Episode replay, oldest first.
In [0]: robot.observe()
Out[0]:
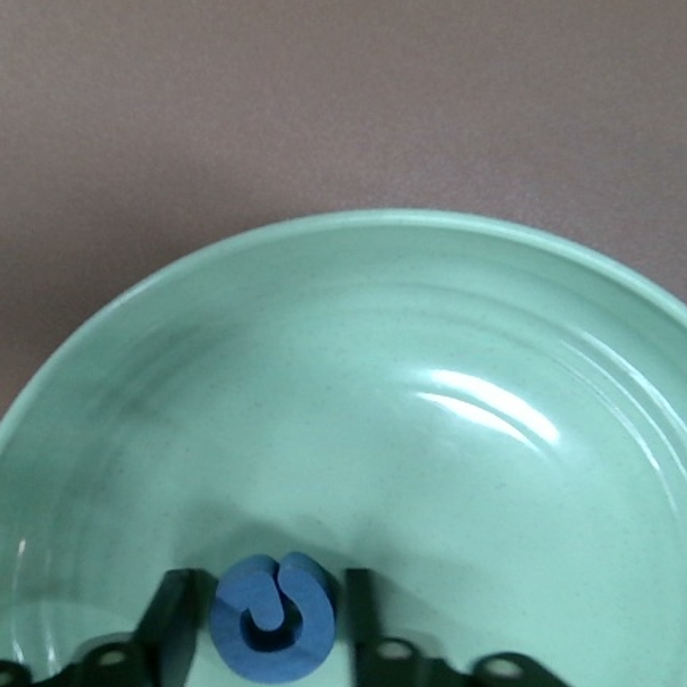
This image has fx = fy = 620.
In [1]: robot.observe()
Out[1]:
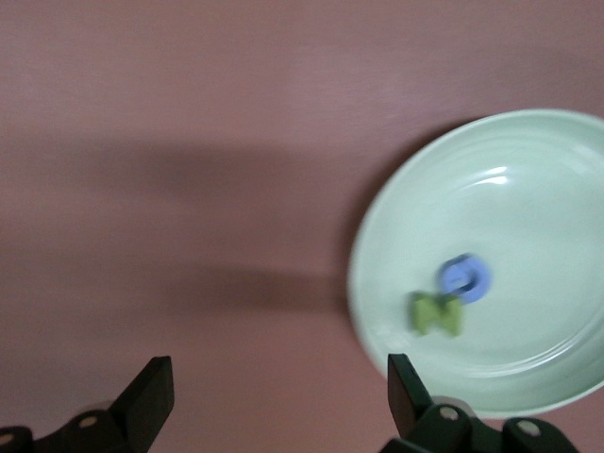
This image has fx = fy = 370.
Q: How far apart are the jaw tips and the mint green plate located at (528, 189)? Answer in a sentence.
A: The distance separating the mint green plate located at (528, 189) from the fingertips is 18.5 cm.
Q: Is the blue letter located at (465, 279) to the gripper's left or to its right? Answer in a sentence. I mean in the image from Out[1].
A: Horizontally, the blue letter located at (465, 279) is offset from the gripper to the right.
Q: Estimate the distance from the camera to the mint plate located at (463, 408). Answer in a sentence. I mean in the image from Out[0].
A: From where the picture was taken, the mint plate located at (463, 408) is about 14.7 cm away.
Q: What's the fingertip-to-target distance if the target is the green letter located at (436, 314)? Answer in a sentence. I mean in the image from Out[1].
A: From the fingertips, the distance to the green letter located at (436, 314) comes to 12.1 cm.
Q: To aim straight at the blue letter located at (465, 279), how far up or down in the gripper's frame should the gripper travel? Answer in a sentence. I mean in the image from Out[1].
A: The up/down move of the end effector in its own frame that lines it up with the blue letter located at (465, 279) is 1.8 cm up.
